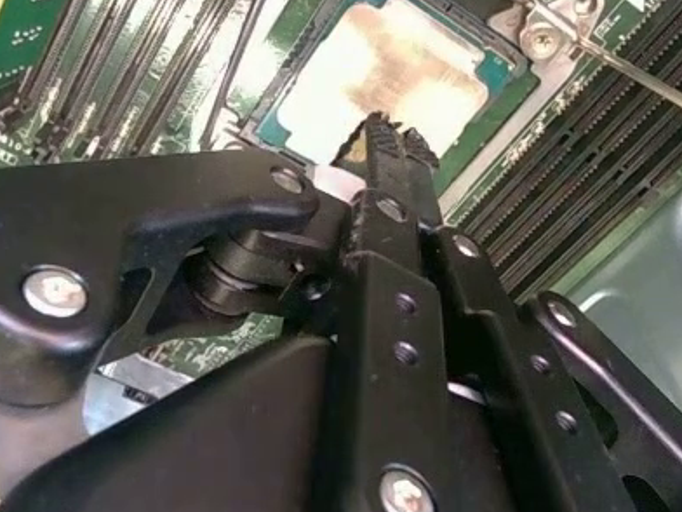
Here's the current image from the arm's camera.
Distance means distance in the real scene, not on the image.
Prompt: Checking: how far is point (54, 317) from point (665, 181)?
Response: 17.8 centimeters or so.

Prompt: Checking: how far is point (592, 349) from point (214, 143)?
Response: 11.1 centimeters or so.

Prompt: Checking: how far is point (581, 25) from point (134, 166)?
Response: 12.2 centimeters or so.

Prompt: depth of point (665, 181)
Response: Roughly 19.5 centimeters from the viewpoint.

